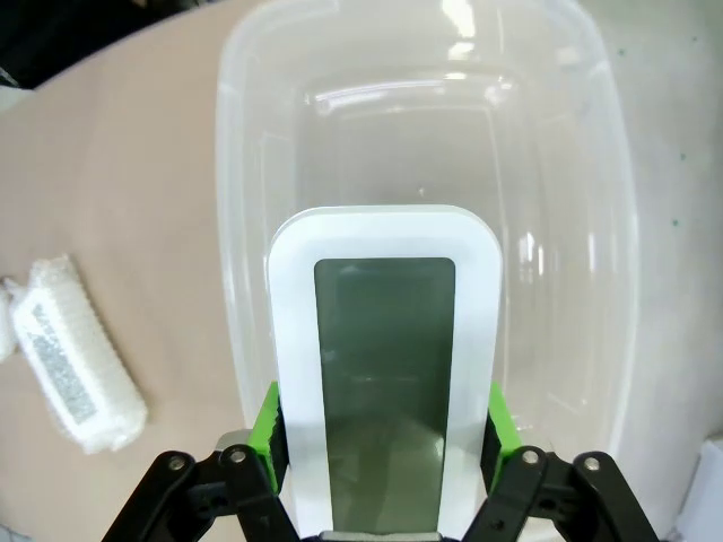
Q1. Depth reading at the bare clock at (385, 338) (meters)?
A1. 0.110 m.

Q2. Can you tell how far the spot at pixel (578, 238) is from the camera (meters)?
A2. 0.269 m.

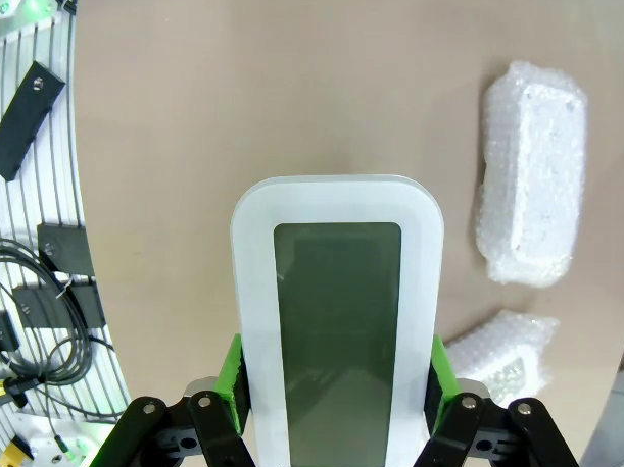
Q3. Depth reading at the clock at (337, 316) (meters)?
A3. 0.110 m.

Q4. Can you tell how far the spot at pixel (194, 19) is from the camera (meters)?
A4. 0.235 m.

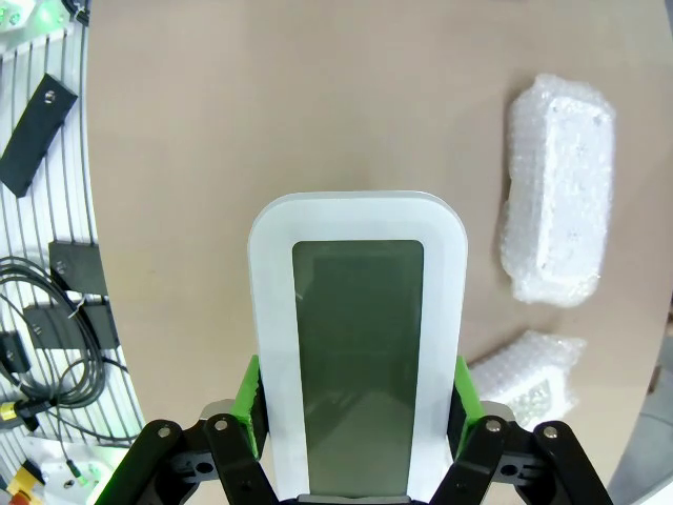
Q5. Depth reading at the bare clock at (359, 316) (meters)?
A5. 0.110 m.

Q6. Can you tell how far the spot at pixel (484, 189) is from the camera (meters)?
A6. 0.279 m.

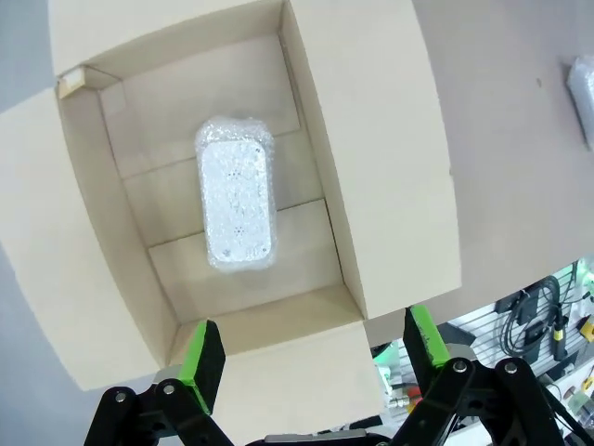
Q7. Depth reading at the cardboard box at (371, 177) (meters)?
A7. 0.316 m.

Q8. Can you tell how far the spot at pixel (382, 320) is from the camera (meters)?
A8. 0.494 m.

